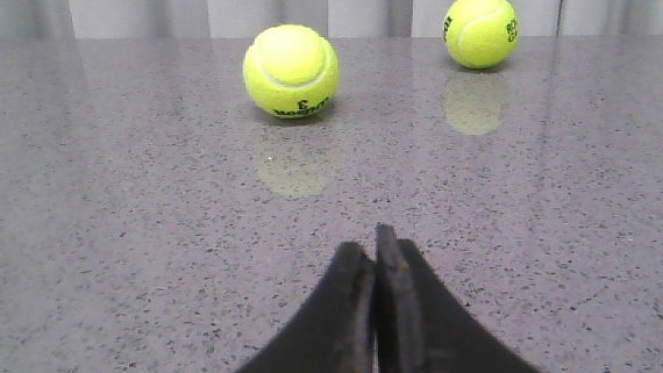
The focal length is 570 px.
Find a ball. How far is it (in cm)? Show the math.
Location: (291, 70)
Endpoints: (243, 72), (339, 72)
Size in the image = 339 - 243 = 96 px
True size ~ 6.6 cm
Distance = focal length * true size / size in the image = 570 * 6.6 / 96 = 39.2 cm
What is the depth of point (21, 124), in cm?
41.8
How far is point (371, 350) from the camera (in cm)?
9.9
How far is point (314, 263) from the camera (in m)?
0.258
